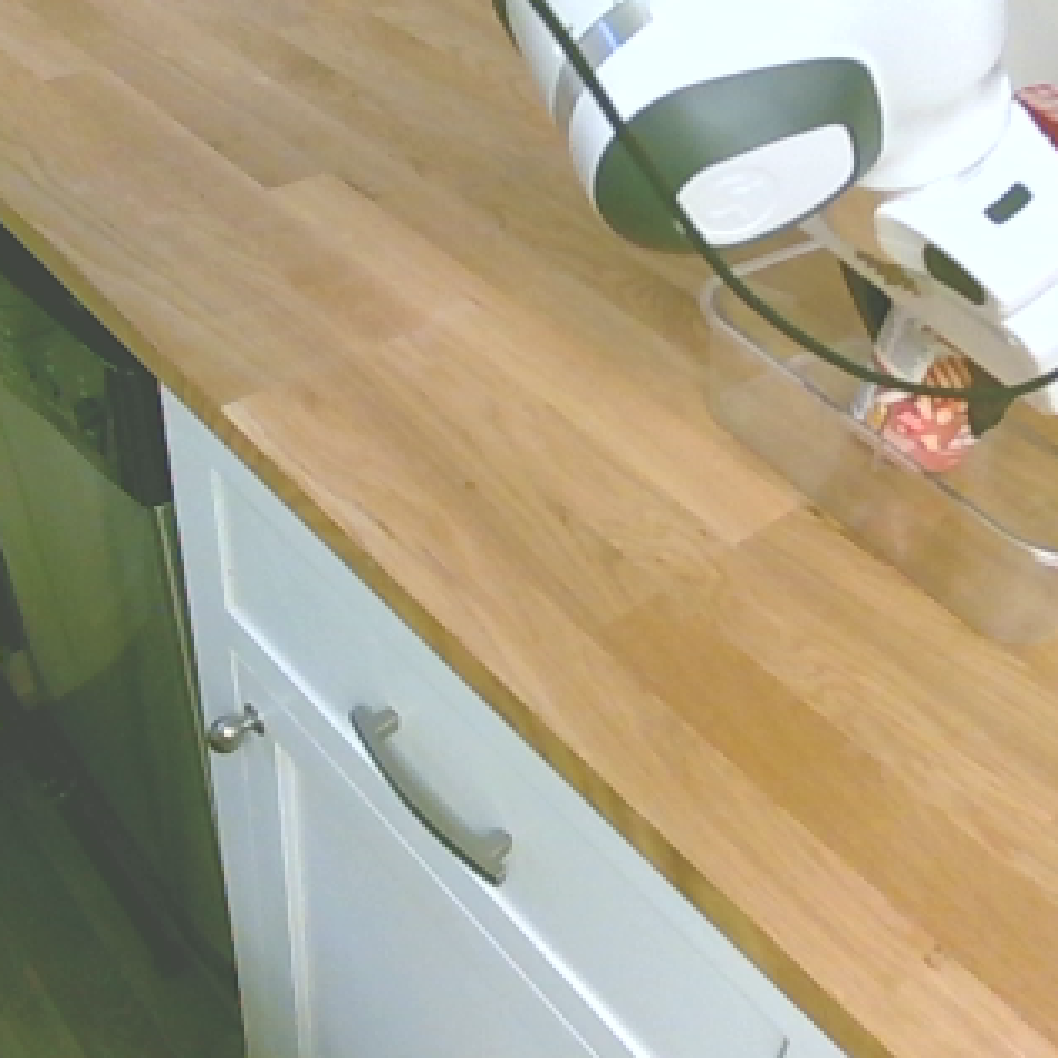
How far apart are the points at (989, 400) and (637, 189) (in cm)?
26.6
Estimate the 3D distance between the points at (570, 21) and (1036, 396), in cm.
26.0
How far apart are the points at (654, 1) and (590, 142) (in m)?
0.055
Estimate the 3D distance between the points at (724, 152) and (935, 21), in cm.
8.7
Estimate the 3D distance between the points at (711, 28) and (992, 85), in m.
0.123
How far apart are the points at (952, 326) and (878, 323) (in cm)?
10.1
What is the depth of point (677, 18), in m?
0.464
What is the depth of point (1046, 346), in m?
0.541
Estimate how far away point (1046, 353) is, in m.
0.542
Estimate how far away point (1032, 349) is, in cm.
54.0
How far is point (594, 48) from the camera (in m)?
0.480
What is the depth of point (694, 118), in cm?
45.1
